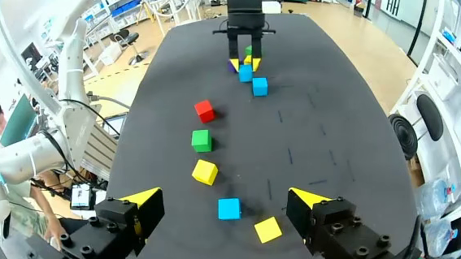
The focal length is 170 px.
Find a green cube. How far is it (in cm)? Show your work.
Position in the image: (202, 138)
Endpoints: (201, 130), (201, 152)
Span in the image = 152 - 130 = 22 px
True span: about 4.0 cm
Depth = focal length * true span / span in the image = 170 * 4.0 / 22 = 30.9 cm
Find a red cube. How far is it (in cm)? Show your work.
Position in the image: (203, 108)
Endpoints: (200, 102), (210, 121)
Span in the image = sqrt((210 - 200)^2 + (121 - 102)^2) = 21 px
True span: about 4.3 cm
Depth = focal length * true span / span in the image = 170 * 4.3 / 21 = 34.8 cm
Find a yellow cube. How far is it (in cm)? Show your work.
Position in the image: (205, 172)
Endpoints: (195, 168), (215, 176)
Span in the image = sqrt((215 - 195)^2 + (176 - 168)^2) = 22 px
True span: about 3.4 cm
Depth = focal length * true span / span in the image = 170 * 3.4 / 22 = 26.3 cm
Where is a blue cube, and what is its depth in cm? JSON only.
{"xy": [228, 205], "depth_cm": 23.2}
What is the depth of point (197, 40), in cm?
57.5
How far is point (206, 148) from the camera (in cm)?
30.7
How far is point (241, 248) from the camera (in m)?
0.219
